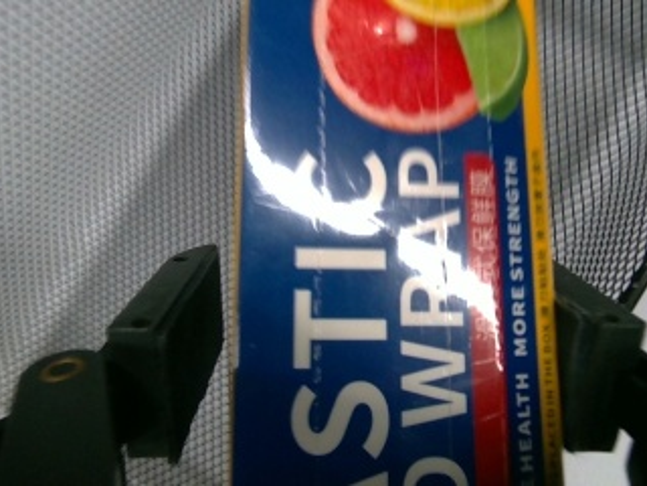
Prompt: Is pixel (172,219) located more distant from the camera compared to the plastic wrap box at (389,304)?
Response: Yes.

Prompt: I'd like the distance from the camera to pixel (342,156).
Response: It's 7.1 centimeters away.

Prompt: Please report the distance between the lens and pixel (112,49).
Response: Looks like 19.4 centimeters.

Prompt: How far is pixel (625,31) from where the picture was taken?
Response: Its depth is about 17.0 centimeters.

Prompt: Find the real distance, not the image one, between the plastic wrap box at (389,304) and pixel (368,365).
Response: I get 1.0 centimeters.

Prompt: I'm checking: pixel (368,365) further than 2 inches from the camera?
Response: Yes.

